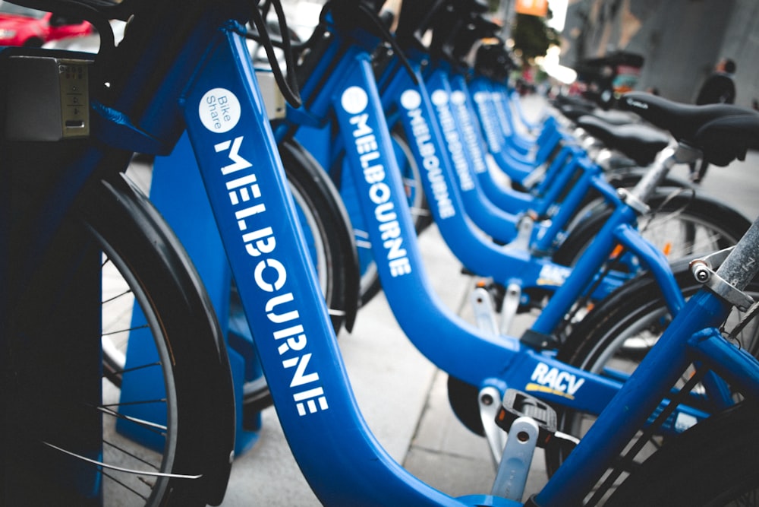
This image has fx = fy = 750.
| distance camera to the spot at pixel x=26, y=270 | 1100 mm |
| depth reading for the black bicycle saddle at x=627, y=138 | 1906 mm |
| camera range to the spot at pixel x=232, y=116 | 1093 mm |
| the spot at pixel x=749, y=139 range from camera | 1208 mm |
| the spot at pixel x=649, y=373 depth from viewpoint | 1092 mm |
